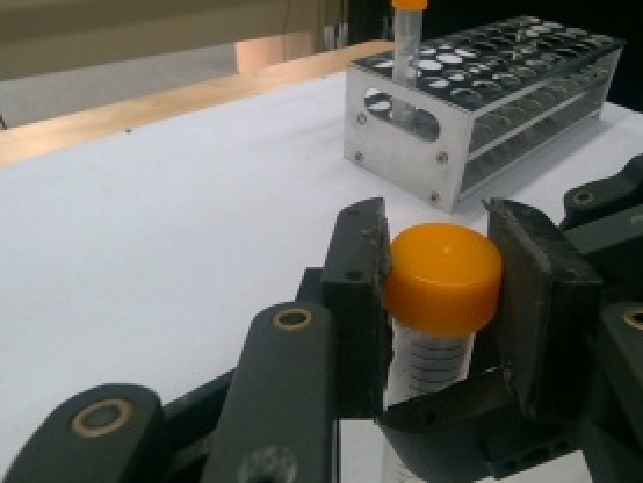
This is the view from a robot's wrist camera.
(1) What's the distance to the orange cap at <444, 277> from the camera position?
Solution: 0.090 meters.
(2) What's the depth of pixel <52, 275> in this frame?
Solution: 0.283 meters.
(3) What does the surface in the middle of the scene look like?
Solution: It is a flat, plain white surface with a light wooden edge along its far side.
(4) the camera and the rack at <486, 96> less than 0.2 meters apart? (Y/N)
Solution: N.
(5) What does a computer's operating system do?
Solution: It manages the computer's hardware and lets other programs run on it.
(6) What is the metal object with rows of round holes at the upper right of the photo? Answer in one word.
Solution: Rack
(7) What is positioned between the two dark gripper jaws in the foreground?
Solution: A clear tube with an orange top is between the gripper jaws.
